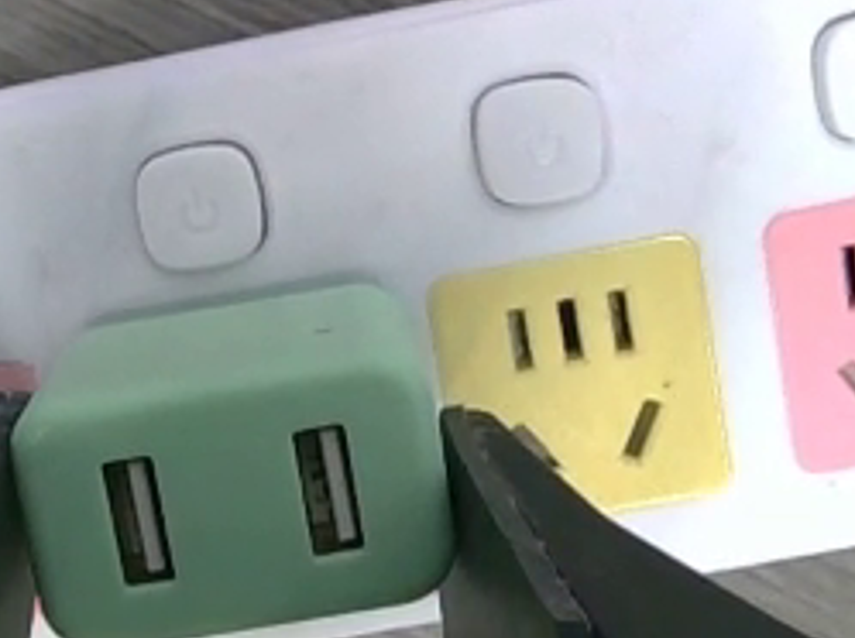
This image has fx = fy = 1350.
**Question:** On a slide of this picture viewed from its printed side, which way from the green plug is the white power strip, right or left?
**Answer:** left

**Question:** From the camera's view, which side of the white power strip should you push, left or right, to slide it toward the green plug?
**Answer:** left

**Question:** If a gradient fades the image to black at its bottom edge, which of the white power strip or the green plug would be dimmed more?
**Answer:** the green plug

